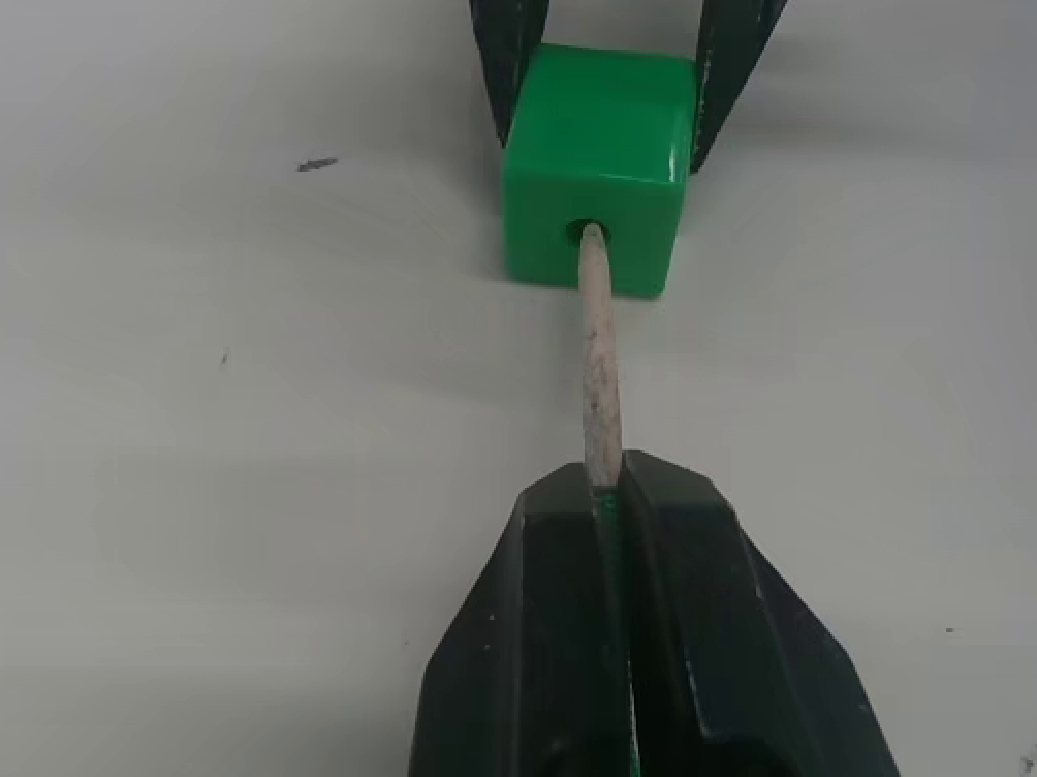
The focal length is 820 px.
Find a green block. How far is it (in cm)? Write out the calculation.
Location: (600, 143)
Endpoints: (506, 157), (687, 181)
Apparent size = sqrt((687 - 506)^2 + (181 - 157)^2) = 183 px
Real size: about 2.7 cm
Depth = focal length * real size / apparent size = 820 * 2.7 / 183 = 12.1 cm
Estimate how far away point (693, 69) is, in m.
0.13
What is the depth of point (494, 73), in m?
0.13
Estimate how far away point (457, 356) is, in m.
0.13
